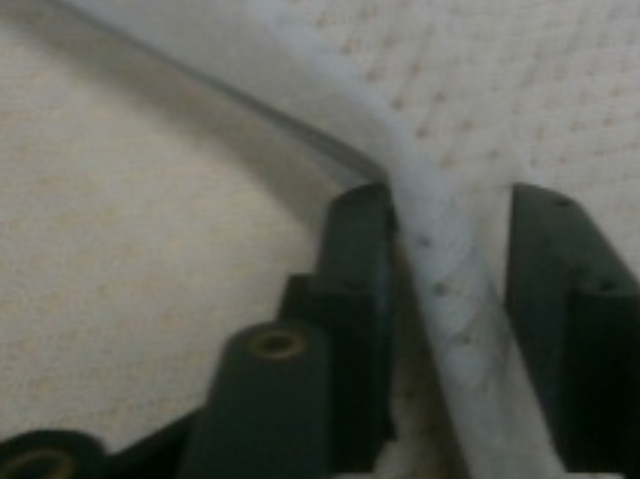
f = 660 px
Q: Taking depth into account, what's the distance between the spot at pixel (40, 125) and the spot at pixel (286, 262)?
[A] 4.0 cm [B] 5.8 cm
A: [A] 4.0 cm
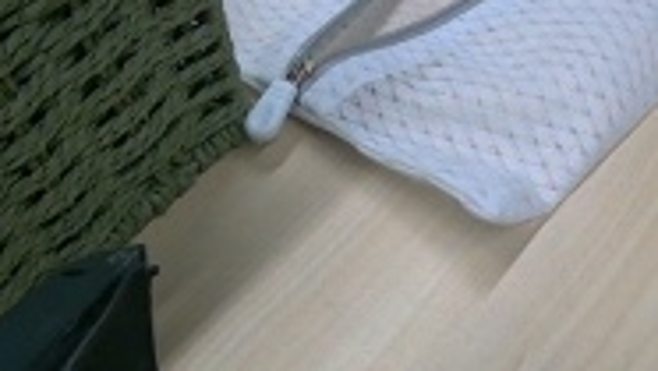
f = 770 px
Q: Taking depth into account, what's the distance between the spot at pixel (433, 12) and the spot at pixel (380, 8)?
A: 1.8 cm
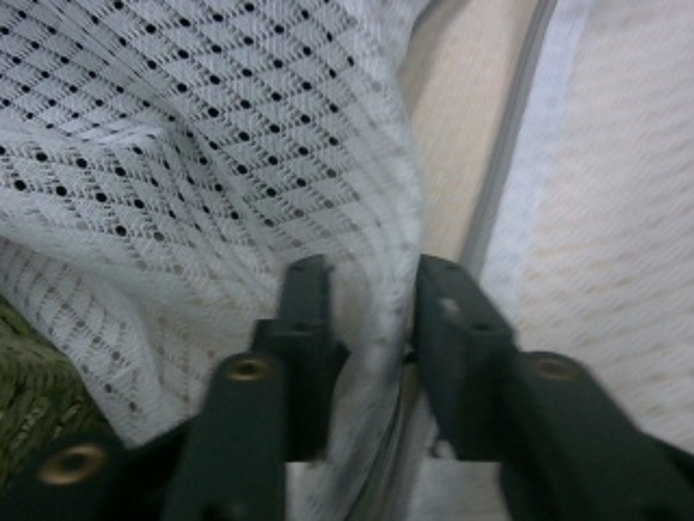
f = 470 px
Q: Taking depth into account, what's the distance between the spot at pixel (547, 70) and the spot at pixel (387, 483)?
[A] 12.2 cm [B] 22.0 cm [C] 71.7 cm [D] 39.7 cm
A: [A] 12.2 cm
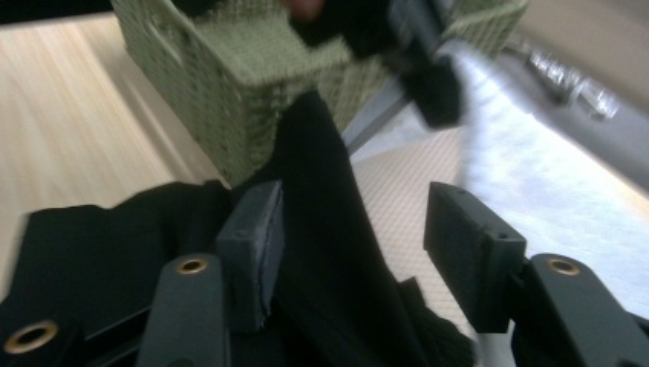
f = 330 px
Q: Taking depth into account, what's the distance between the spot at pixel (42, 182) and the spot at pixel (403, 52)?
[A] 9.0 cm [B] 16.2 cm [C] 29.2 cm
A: [C] 29.2 cm
